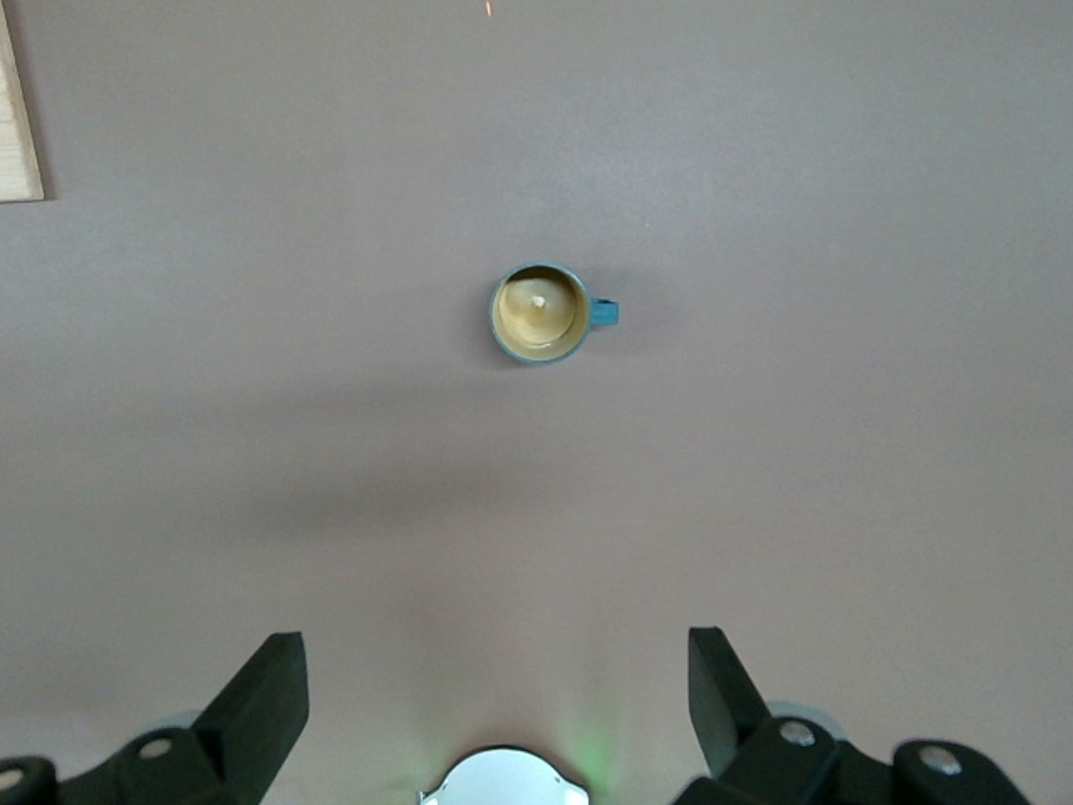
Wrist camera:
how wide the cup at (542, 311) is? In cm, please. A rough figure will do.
9 cm

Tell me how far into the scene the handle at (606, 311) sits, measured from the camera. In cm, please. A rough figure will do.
60 cm

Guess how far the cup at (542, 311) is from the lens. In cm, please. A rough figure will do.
61 cm

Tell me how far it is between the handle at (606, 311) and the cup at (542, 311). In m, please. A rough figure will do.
0.06 m

